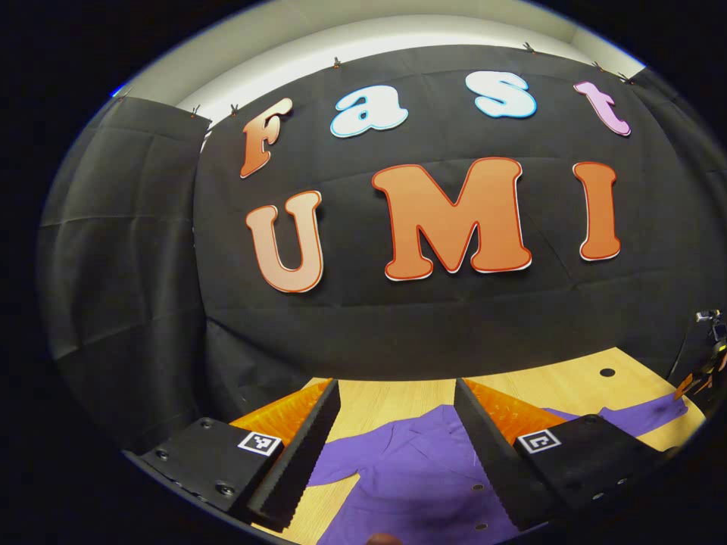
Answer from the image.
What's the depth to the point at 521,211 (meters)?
Roughly 0.485 m from the viewpoint.

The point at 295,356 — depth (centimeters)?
Depth: 83.0 cm.

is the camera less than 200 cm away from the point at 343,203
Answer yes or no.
yes

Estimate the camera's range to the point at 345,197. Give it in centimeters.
It's about 64.3 cm away.

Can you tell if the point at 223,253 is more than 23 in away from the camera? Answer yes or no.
yes

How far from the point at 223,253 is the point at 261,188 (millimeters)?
That's roughly 326 mm.

